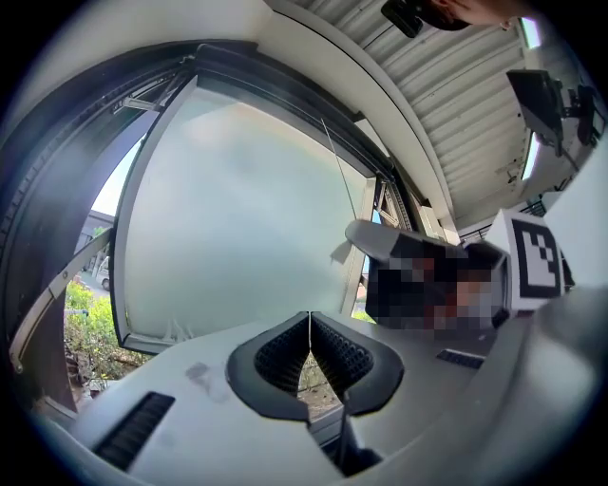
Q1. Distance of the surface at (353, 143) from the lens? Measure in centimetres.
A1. 46.0 centimetres

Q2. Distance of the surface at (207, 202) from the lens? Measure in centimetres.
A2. 31.9 centimetres

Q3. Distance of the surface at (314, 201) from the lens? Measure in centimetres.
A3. 49.6 centimetres

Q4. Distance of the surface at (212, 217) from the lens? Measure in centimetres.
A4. 32.9 centimetres

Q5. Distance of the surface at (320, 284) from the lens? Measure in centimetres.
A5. 52.7 centimetres

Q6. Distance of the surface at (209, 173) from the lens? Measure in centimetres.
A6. 31.3 centimetres

